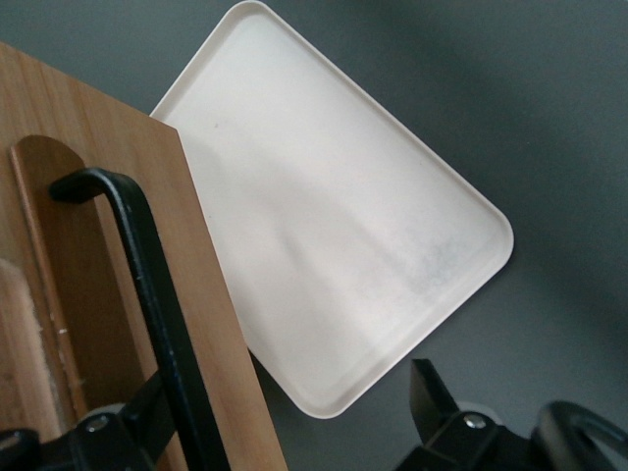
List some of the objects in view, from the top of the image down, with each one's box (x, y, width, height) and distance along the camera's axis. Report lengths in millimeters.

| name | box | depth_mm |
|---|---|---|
| white plastic tray | [152, 2, 361, 416] | 376 |
| wooden box with handle | [0, 44, 286, 426] | 135 |

